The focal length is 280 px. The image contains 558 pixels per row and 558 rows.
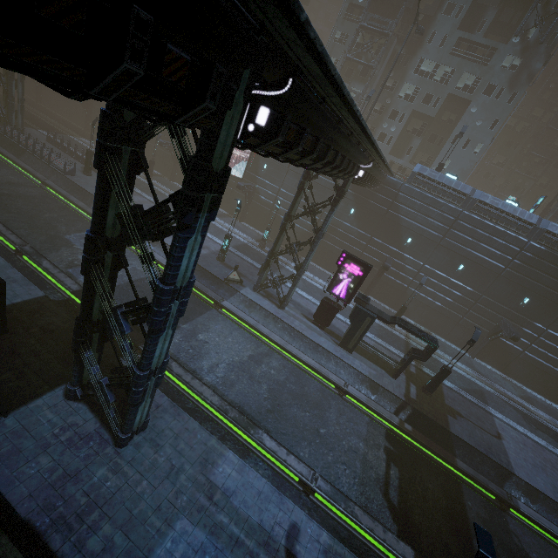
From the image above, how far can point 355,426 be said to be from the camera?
52.1 feet

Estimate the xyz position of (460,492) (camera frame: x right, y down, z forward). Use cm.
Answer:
(975, 1144, 1497)

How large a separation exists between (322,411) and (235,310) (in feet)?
27.6

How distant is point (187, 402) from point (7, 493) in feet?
20.5

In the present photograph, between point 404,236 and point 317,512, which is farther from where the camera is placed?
point 404,236

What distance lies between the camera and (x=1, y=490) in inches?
294

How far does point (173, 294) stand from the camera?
7008 millimetres

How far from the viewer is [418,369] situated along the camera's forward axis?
72.6ft

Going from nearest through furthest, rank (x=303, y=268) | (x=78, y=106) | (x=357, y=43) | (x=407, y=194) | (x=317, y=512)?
(x=317, y=512) < (x=303, y=268) < (x=407, y=194) < (x=357, y=43) < (x=78, y=106)

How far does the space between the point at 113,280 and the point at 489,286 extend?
3157cm

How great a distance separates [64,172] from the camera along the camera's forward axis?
26.0 meters

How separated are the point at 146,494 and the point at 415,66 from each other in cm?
4921

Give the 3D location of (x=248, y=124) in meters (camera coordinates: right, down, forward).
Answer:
(-0.69, -3.45, 6.21)

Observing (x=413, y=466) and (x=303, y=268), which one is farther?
(x=303, y=268)

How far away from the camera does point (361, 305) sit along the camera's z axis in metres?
19.2

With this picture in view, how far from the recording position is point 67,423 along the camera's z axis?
9391mm

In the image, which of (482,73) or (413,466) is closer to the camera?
(413,466)

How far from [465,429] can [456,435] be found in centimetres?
139

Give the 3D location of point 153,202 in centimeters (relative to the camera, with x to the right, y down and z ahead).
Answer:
(-1321, -800, 2925)

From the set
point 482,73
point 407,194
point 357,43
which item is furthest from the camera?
point 357,43

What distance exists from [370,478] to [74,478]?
12.3 m

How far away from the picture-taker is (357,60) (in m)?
36.6

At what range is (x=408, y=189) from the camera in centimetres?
2764
